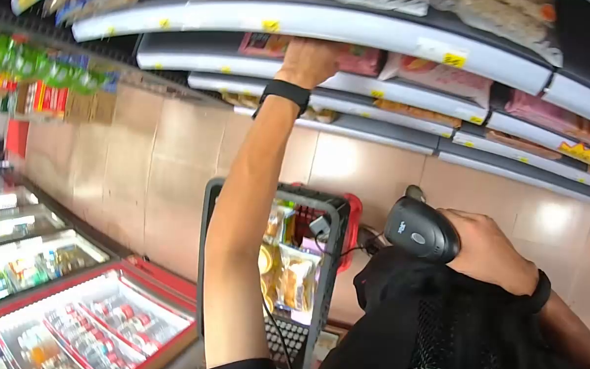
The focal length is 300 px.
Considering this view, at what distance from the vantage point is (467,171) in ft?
4.087

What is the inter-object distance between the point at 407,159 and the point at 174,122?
1324mm

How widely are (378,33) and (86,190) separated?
8.200 feet

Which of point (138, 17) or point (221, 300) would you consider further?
point (138, 17)

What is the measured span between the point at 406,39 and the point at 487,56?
9.7cm

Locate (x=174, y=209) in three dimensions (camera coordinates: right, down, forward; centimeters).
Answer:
(-72.5, 14.1, 168.8)

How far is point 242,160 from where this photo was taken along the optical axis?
0.343m

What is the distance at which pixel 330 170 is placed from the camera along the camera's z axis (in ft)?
4.644

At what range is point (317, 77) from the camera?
0.391 m

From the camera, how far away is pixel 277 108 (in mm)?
361

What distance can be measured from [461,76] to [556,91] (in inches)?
8.10

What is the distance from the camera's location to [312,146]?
1393 mm

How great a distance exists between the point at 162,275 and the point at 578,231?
7.623 feet

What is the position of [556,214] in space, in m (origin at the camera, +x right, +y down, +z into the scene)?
(1.318, 0.154, 1.114)

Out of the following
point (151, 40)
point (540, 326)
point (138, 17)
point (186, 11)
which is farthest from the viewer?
point (151, 40)

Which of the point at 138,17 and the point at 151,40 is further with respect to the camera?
the point at 151,40

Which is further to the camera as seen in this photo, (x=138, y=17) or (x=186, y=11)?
(x=138, y=17)

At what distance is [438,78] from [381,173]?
0.923 m

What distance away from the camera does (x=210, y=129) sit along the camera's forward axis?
1.628 meters

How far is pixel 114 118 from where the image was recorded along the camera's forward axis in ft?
5.912

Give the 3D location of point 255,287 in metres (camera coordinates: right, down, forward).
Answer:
(-0.045, 0.106, 0.303)

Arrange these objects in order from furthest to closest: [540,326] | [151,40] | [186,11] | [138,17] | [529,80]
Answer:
[151,40]
[138,17]
[186,11]
[529,80]
[540,326]

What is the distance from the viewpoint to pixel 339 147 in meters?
1.381
